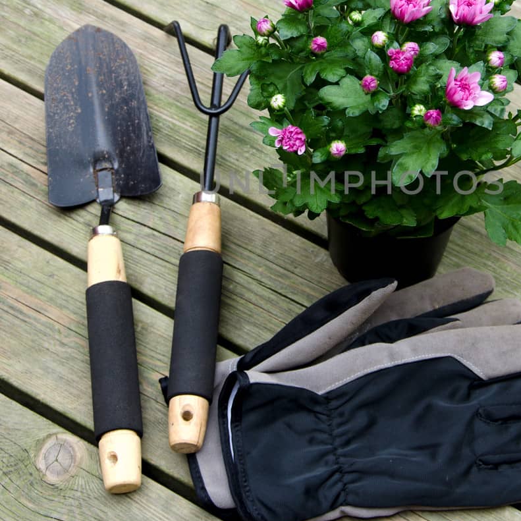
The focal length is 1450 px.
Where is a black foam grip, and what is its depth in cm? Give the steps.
Location: (114, 357)
Edge pixels: (108, 282), (118, 427)
Size in the image = sqrt((118 - 108)^2 + (427 - 282)^2) = 145 px
Actual size: about 8.8 cm
Depth = focal length * actual size / size in the image = 1450 * 8.8 / 145 = 88.0 cm
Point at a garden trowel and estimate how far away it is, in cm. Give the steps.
Location: (105, 177)
Edge pixels: (89, 26), (121, 490)
Size in the image = sqrt((121 - 89)^2 + (490 - 26)^2) = 465 px
Actual size: about 30.3 cm
Depth = focal length * actual size / size in the image = 1450 * 30.3 / 465 = 94.5 cm
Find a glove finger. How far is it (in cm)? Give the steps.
Location: (437, 296)
Edge pixels: (367, 321), (494, 280)
Size in the image = sqrt((494 - 367)^2 + (321 - 280)^2) = 133 px
Actual size: about 8.5 cm
Depth = focal length * actual size / size in the image = 1450 * 8.5 / 133 = 92.7 cm
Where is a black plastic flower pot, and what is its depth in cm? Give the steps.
Location: (386, 252)
Edge pixels: (329, 250), (443, 254)
Size in the image = sqrt((443 - 329)^2 + (254 - 250)^2) = 114 px
Actual size: about 7.0 cm
Depth = focal length * actual size / size in the image = 1450 * 7.0 / 114 = 89.0 cm
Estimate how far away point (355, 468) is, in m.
0.867
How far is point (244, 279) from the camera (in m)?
0.933
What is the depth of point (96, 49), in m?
0.970
